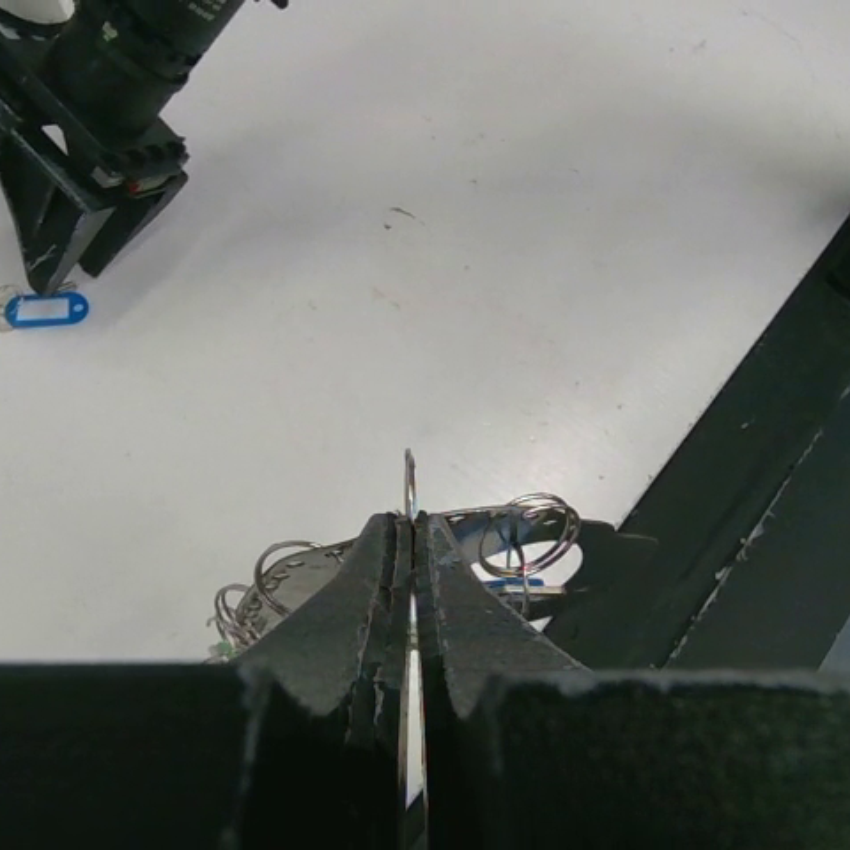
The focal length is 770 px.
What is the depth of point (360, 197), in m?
0.518
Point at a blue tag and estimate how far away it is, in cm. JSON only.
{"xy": [34, 310], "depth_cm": 46.4}
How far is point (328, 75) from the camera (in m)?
0.560
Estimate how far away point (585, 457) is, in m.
0.454
